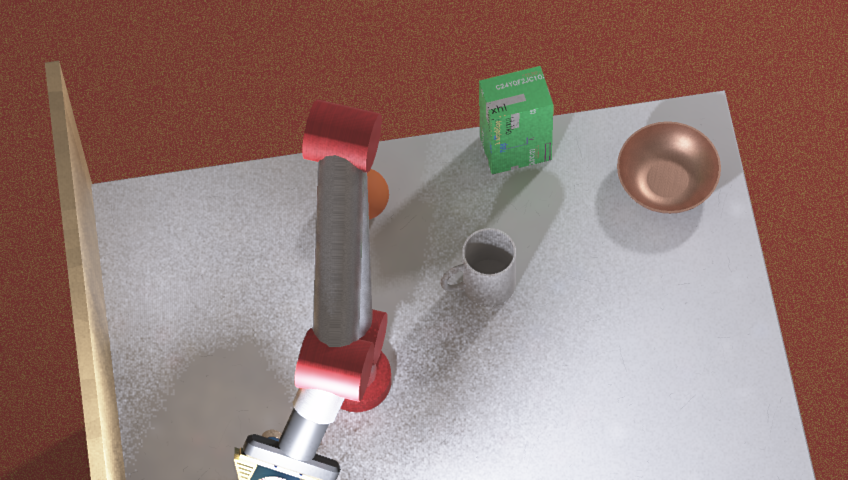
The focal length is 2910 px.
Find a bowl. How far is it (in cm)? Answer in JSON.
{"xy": [669, 167], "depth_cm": 428.5}
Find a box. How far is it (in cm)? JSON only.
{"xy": [516, 120], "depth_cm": 416.4}
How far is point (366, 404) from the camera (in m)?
4.100
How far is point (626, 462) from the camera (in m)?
4.079
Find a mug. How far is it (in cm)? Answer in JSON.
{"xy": [486, 268], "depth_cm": 421.7}
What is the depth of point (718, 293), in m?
4.194
